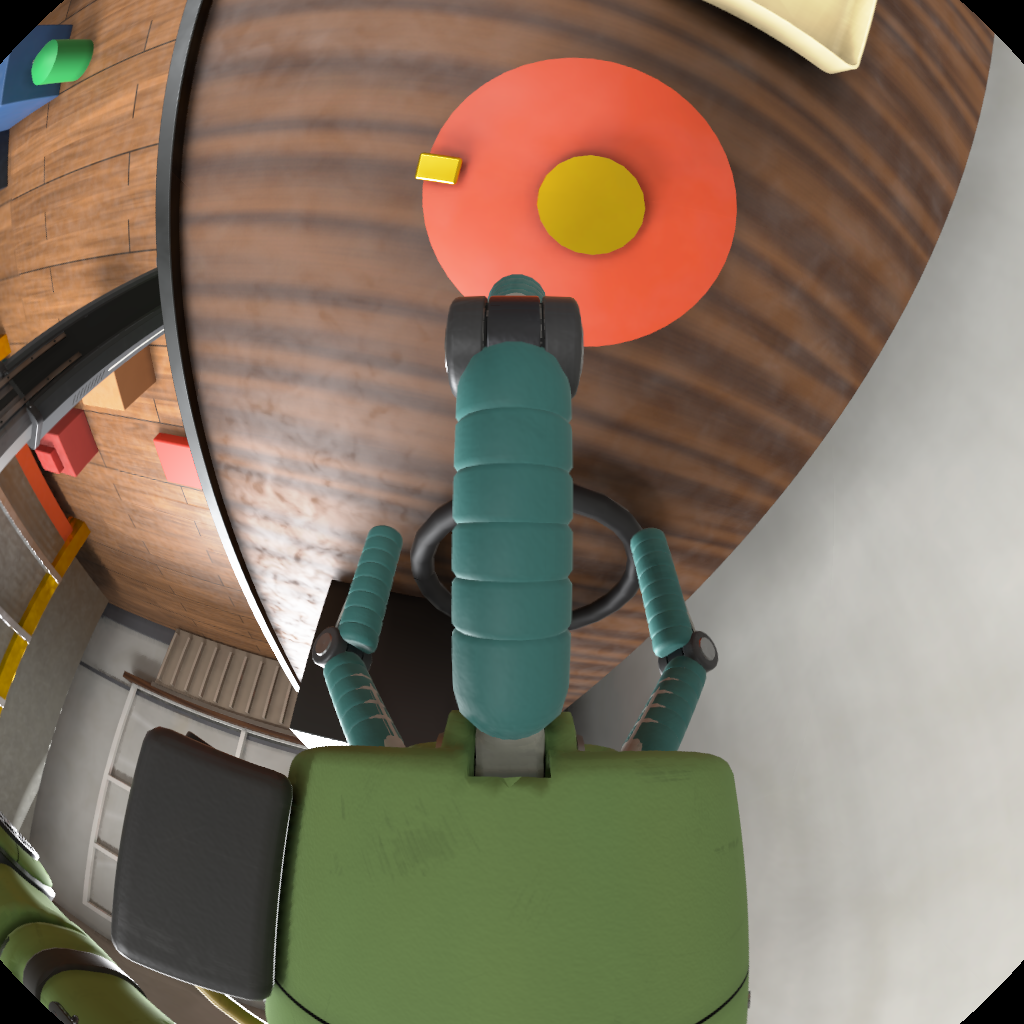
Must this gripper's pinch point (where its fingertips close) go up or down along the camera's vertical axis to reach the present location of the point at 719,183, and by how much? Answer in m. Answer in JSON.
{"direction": "up", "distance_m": 0.172}

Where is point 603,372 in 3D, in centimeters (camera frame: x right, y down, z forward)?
(7.9, -12.0, 33.3)

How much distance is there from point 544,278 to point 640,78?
0.444 feet

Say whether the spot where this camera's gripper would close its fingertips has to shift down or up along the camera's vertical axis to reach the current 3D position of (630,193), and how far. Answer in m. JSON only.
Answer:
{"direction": "up", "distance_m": 0.150}

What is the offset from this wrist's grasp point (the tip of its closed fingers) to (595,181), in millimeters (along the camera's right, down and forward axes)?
(40, -154, 23)

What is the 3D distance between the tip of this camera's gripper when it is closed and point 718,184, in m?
0.206

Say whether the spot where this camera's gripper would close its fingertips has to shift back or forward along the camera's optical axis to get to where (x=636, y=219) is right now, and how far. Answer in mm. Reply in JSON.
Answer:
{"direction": "forward", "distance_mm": 36}

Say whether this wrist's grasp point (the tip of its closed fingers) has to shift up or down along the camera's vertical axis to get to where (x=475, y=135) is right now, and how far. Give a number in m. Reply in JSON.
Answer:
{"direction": "up", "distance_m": 0.181}

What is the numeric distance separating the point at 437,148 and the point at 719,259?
172 millimetres

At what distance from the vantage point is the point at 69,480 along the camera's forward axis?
1539 millimetres

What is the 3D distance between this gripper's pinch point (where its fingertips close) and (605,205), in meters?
0.155

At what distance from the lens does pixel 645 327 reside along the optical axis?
227 millimetres

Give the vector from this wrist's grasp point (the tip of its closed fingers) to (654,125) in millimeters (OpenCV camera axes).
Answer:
(72, -188, 3)

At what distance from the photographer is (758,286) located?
10.33 inches

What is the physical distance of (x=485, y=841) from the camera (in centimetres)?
3.1

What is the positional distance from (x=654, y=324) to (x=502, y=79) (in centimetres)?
17.2

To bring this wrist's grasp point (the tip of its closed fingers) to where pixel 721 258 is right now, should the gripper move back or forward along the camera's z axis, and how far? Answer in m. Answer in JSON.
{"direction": "forward", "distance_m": 0.057}

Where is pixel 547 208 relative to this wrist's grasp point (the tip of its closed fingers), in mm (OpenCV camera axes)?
(16, -142, 35)

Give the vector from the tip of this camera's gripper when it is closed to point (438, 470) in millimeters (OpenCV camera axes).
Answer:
(-77, -31, 281)

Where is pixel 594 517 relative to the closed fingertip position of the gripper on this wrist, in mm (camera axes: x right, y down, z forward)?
(80, 17, 267)
